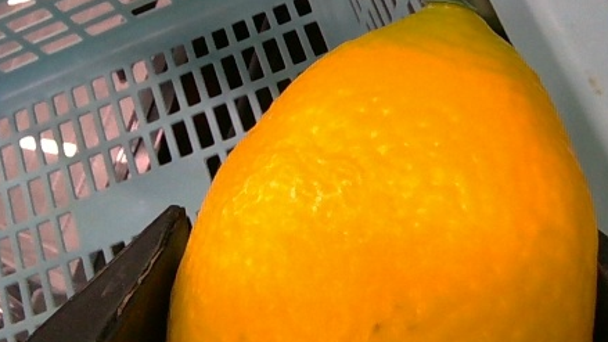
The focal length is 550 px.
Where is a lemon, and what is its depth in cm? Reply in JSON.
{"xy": [399, 237], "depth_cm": 6.4}
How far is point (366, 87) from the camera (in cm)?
7.3
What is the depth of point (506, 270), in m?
0.06
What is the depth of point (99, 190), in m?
0.33
